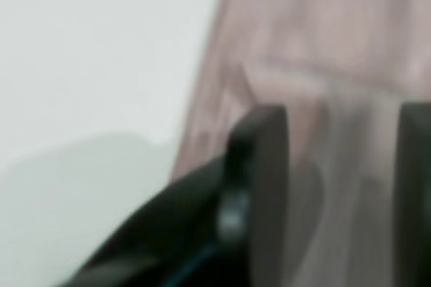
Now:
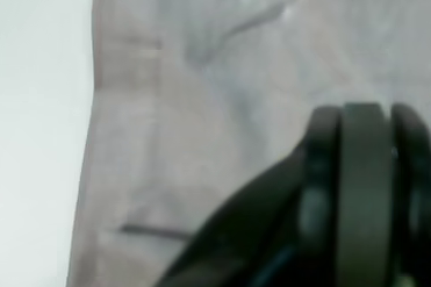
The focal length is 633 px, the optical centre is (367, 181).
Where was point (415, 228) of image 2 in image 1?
on the gripper
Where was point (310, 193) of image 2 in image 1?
on the gripper
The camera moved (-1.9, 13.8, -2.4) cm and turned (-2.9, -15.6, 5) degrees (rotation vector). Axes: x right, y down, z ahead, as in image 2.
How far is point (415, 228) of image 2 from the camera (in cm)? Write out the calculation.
Same point in image 1: it moves with the camera, so can't triangulate
Depth by eye ≈ 9.5 cm
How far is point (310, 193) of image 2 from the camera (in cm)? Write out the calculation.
Same point in image 1: it moves with the camera, so can't triangulate
Depth by eye ≈ 9.5 cm
